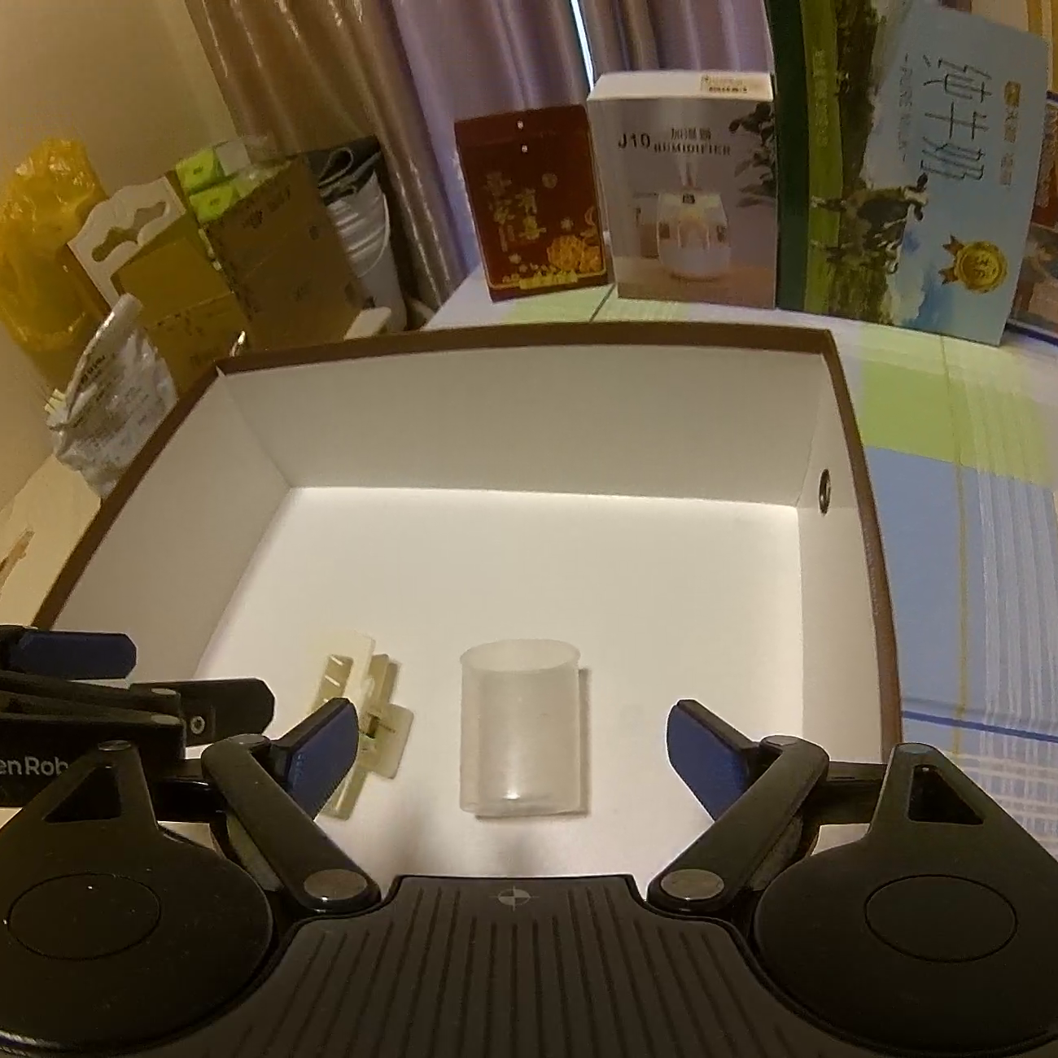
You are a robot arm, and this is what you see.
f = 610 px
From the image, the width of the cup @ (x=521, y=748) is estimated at 0.055 m.
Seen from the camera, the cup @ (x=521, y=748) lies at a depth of 0.253 m.
